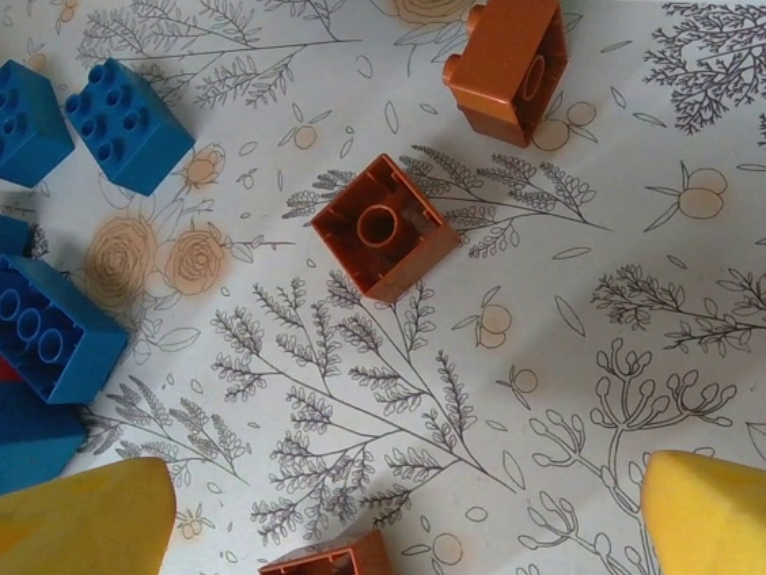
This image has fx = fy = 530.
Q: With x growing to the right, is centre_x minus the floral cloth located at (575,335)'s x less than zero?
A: yes
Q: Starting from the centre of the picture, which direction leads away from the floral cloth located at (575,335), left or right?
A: left
